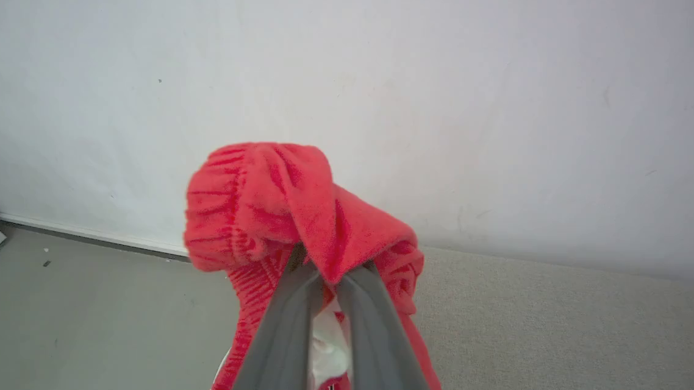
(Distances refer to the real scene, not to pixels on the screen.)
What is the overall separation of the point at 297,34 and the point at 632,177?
1.597ft

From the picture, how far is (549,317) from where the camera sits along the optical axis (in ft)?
1.301

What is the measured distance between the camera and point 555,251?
1.740 feet

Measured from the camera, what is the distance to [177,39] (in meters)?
0.427

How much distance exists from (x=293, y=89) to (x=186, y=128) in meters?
0.256

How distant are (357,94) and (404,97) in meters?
0.067

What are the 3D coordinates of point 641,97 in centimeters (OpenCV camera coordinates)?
(33.3, -11.0, 32.5)

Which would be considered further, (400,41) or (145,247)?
(145,247)

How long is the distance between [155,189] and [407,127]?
0.656m

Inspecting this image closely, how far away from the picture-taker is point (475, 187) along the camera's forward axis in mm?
481

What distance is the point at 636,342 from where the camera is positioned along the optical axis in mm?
372

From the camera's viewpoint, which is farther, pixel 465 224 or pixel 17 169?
pixel 17 169

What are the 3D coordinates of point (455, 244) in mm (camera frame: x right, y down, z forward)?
(209, 96, 589)

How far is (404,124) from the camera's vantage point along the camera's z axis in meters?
0.435

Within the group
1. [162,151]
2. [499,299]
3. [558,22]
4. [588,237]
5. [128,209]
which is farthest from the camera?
[128,209]

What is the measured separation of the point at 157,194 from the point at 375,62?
66.8 centimetres

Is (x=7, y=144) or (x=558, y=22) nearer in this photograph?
(x=558, y=22)

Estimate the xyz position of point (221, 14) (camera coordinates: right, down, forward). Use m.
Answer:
(-0.170, -0.244, 0.385)

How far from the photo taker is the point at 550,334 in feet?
1.240

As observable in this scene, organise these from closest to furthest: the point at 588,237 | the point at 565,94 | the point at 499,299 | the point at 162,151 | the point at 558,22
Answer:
the point at 558,22 < the point at 565,94 < the point at 499,299 < the point at 588,237 < the point at 162,151

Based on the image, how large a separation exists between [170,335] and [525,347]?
745 millimetres

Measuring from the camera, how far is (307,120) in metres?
0.474

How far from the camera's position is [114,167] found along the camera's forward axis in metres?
0.722
